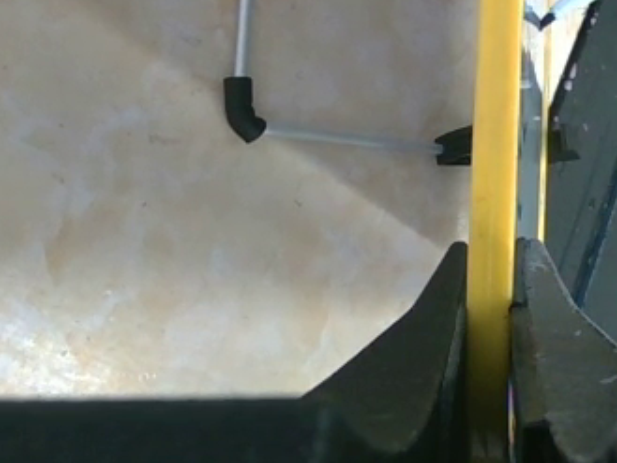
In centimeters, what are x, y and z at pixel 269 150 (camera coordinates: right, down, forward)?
(-1.4, -3.2, 33.0)

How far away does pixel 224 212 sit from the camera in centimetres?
32.1

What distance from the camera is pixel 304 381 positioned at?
34.0 cm

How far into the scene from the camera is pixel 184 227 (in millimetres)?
313

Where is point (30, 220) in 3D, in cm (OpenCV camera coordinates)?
(-8.7, -0.5, 28.7)

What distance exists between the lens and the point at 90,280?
297 mm

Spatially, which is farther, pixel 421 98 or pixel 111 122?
pixel 421 98

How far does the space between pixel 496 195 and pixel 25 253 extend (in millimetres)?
210

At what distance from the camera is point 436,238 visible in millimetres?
375

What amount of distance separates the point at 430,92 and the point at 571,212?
0.372 ft

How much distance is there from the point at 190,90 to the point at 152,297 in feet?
0.25

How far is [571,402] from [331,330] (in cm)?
27.1

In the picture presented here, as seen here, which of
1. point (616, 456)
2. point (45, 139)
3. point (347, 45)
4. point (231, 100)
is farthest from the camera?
point (347, 45)

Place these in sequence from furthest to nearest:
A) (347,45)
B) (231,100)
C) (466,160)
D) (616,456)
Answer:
(466,160)
(347,45)
(231,100)
(616,456)

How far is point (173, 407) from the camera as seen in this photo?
0.04 meters

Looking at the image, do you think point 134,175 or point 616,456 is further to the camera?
point 134,175

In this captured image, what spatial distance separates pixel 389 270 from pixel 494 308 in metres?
0.25

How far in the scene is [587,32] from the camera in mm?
433

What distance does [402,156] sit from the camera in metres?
0.36

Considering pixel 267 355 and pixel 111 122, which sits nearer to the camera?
pixel 111 122

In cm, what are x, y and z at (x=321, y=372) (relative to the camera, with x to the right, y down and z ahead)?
(0.7, 5.7, 34.4)

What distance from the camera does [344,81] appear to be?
1.139 ft

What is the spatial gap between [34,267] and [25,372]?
0.03 m
